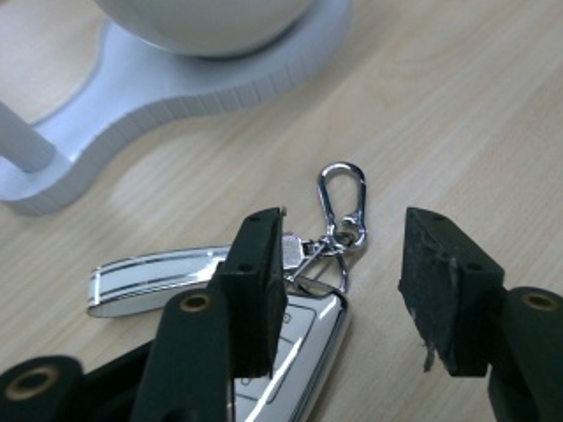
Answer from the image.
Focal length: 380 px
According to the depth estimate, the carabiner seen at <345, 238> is 16 centimetres from the camera.
